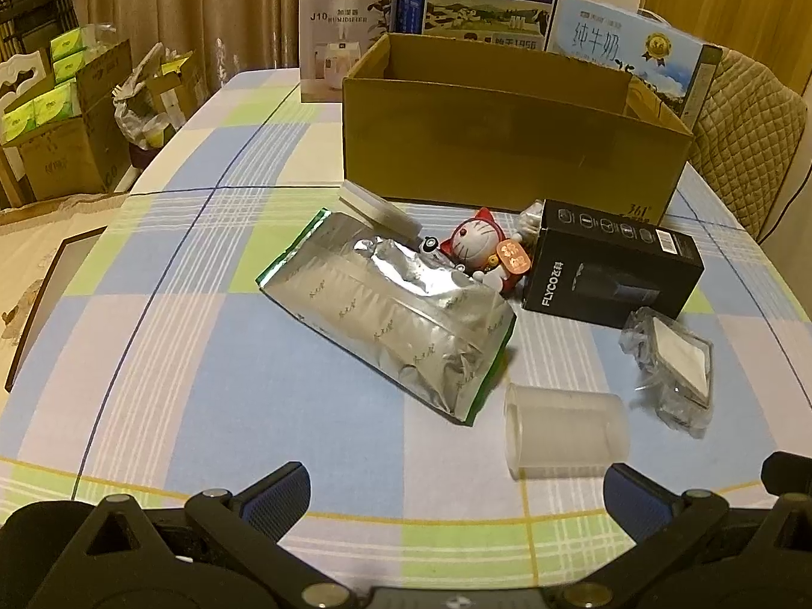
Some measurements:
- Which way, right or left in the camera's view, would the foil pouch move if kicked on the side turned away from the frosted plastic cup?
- right
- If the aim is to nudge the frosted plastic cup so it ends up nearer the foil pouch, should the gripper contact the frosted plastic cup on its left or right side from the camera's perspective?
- right
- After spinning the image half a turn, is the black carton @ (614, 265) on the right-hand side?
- no
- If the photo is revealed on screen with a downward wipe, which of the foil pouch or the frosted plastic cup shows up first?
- the foil pouch
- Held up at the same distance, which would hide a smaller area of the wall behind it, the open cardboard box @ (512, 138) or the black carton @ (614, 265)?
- the black carton
